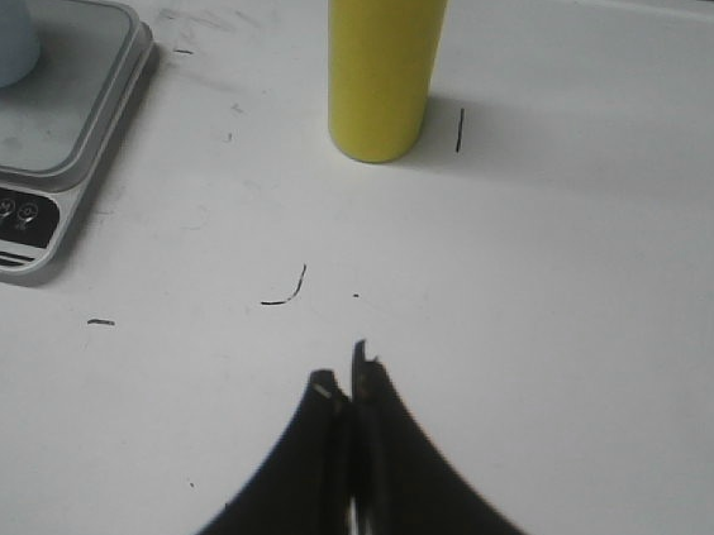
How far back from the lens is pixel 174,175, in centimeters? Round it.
40 cm or so.
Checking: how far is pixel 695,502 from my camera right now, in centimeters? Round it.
Depth: 33 cm.
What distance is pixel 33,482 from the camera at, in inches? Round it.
Maybe 13 in.
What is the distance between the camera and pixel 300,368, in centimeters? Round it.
Close to 35 cm.
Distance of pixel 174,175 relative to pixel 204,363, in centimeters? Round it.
It comes to 13 cm.
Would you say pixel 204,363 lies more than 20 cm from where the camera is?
yes
